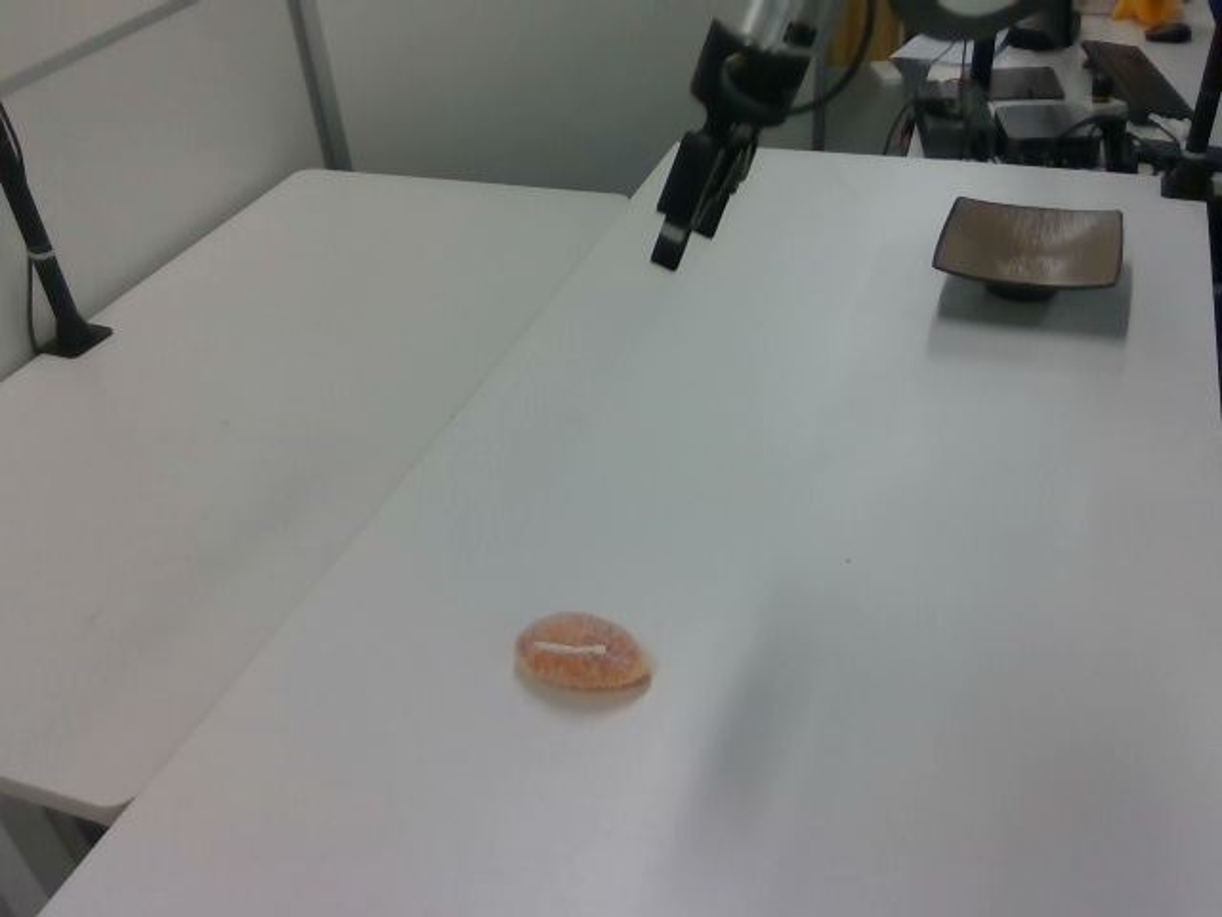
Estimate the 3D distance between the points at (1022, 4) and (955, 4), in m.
0.041
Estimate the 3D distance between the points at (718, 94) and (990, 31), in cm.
19.1
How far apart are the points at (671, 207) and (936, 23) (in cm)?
21.5
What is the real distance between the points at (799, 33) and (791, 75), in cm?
3.4
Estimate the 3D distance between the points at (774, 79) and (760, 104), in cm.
1.9
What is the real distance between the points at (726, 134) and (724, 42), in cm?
6.1
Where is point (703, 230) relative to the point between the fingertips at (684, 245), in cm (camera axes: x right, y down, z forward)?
1.8, -1.9, 3.4
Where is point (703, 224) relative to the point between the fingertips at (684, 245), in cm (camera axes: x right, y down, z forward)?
1.8, -2.3, 3.2
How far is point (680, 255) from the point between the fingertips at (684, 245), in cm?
5.1
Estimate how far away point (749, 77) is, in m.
0.802
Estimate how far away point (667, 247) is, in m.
0.861
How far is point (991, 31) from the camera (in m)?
0.701
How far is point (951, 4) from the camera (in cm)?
68.0
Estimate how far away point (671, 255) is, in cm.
86.0
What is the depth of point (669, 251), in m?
0.862
